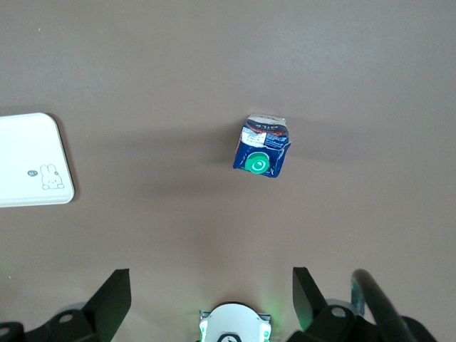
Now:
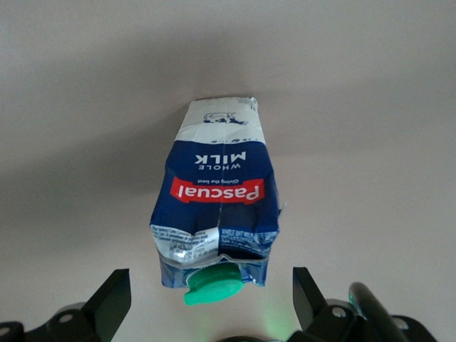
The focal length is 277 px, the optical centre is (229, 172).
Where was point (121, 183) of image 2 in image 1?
[198, 154]
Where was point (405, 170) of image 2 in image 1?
[369, 182]
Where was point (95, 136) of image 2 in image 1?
[194, 123]
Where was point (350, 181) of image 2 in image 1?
[334, 182]
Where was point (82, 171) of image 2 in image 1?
[179, 142]
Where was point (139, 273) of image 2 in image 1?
[185, 223]
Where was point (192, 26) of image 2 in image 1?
[261, 78]
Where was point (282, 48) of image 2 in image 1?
[303, 96]
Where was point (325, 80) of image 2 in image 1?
[324, 117]
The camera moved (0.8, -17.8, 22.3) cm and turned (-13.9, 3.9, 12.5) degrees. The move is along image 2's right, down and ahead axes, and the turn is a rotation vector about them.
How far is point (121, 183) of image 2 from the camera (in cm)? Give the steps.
Match in image 1: (198, 154)
Lens distortion: small
Corrected for the turn = (198, 154) rotated by (13.9, -3.9, -12.5) degrees = (166, 94)
Parallax in y = 94 − 183 = -89 px
Pixels from centre = 94 − 172 = -78 px
Depth = (focal length × move down − pixels from centre × move ahead) ÷ parallax = (277 × (-17.8) − (-78) × 22.3) ÷ (-89) = (-4930.6 − (-1739.4)) ÷ (-89) = -3191.2 ÷ (-89) = 35.9 cm
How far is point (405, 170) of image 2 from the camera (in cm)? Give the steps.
Match in image 1: (369, 182)
Lens distortion: small
Corrected for the turn = (369, 182) rotated by (13.9, -3.9, -12.5) degrees = (342, 86)
Parallax in y = 86 − 170 = -84 px
Pixels from centre = 86 − 172 = -86 px
Depth = (focal length × move down − pixels from centre × move ahead) ÷ parallax = (277 × (-17.8) − (-86) × 22.3) ÷ (-84) = (-4930.6 − (-1917.8)) ÷ (-84) = -3012.8 ÷ (-84) = 35.9 cm
